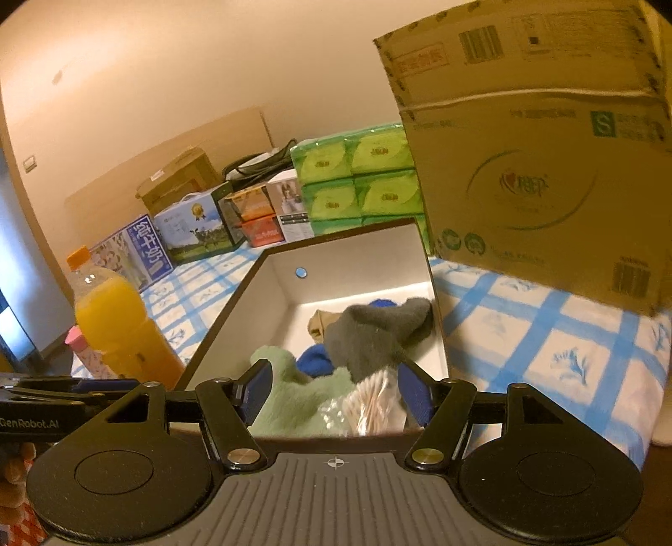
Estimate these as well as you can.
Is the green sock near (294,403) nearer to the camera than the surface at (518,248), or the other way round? The green sock near (294,403).
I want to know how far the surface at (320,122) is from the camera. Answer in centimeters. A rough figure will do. Approx. 142 cm.
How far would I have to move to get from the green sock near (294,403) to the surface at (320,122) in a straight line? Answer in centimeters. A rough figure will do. Approx. 147 cm.
